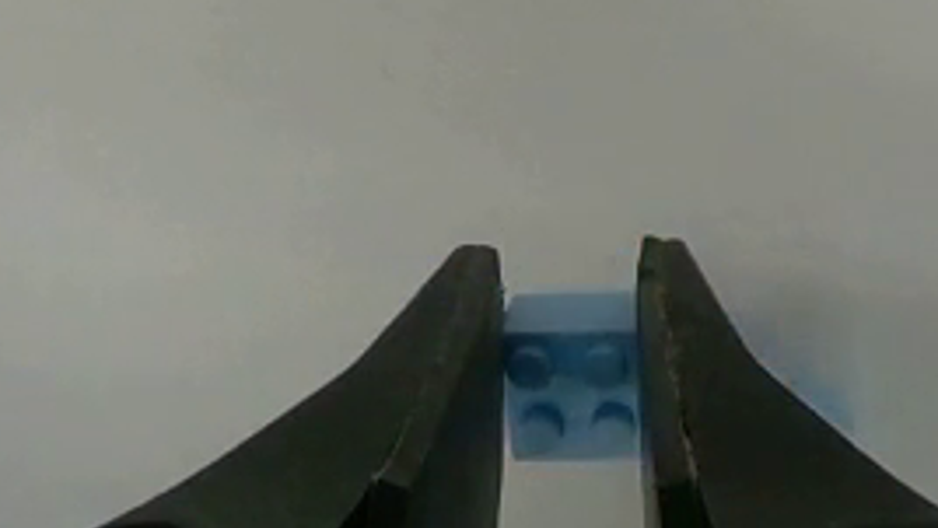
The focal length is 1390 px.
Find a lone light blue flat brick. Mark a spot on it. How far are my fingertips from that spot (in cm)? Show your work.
Where the fingertips would meet: at (574, 276), depth ≈ 14.9 cm
Lone light blue flat brick: at (572, 389), depth ≈ 13.9 cm
Ahead = object depth − fingertip depth = 13.9 − 14.9 = -1.0 cm
Right of the fingertips ≈ 0.0 cm
Down from the fingertips ≈ 1.0 cm
Distance = √(ahead² + right² + down²) = √((-1.0)² + 0.0² + 1.0²) = 1.4 cm
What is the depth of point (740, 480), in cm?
8.4
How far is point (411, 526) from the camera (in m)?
0.080
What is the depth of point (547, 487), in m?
0.234
